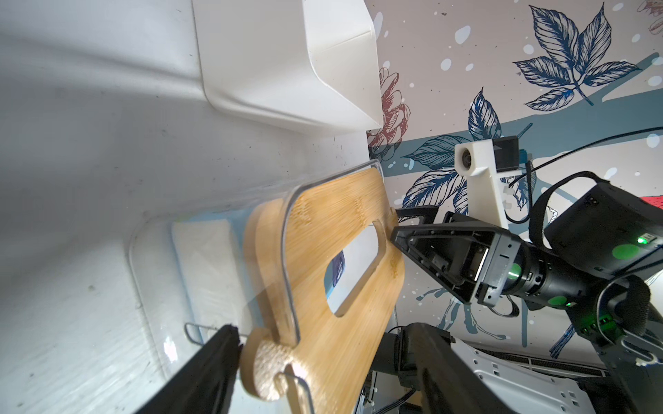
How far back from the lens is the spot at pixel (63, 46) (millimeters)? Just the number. 111
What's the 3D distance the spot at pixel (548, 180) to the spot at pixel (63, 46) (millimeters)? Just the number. 761
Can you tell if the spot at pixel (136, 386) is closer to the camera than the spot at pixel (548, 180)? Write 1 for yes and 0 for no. 1
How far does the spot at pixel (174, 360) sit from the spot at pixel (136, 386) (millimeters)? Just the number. 19
